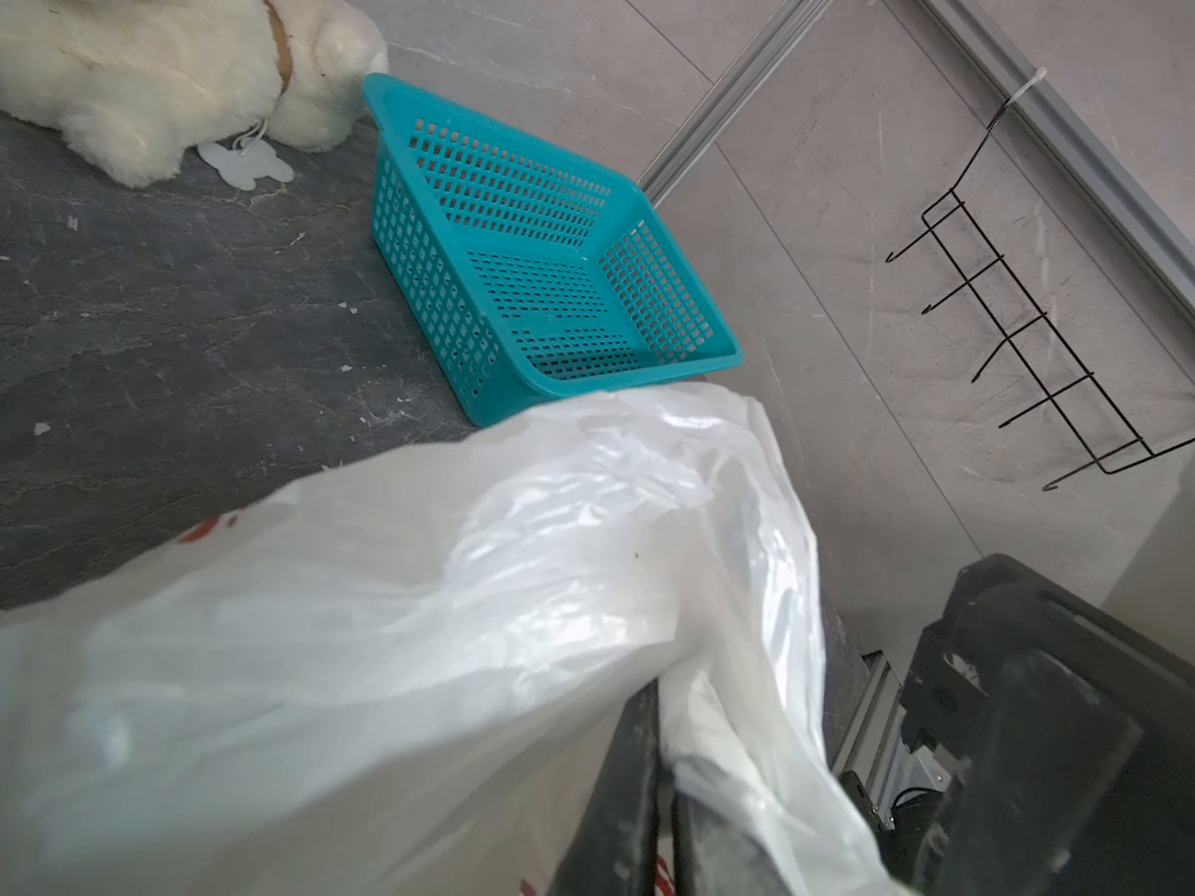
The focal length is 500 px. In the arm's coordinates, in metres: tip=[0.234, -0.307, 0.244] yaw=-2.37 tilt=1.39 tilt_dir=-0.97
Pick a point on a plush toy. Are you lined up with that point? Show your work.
Plush toy: pixel (147, 79)
Going straight down, the gripper lands at: (289, 894)
Gap right in the picture: about -0.254 m
Gap up in the picture: about 0.297 m
Picture right, in the arm's axes = (cos(yaw), sin(yaw)) = (cos(-2.37), sin(-2.37)) = (-0.717, -0.697)
Picture up, in the arm's axes = (-sin(yaw), cos(yaw)) = (0.697, -0.717)
Move = gap right * picture right + gap up * picture up = -0.254 * (-0.717, -0.697) + 0.297 * (0.697, -0.717) = (0.389, -0.036) m
New position = tip + move = (0.234, -0.307) + (0.389, -0.036) = (0.623, -0.343) m
Length of the move = sqrt(0.389^2 + (-0.036)^2) = 0.391 m
Lined up (within 0.02 m)? 0.391 >= 0.02, so no
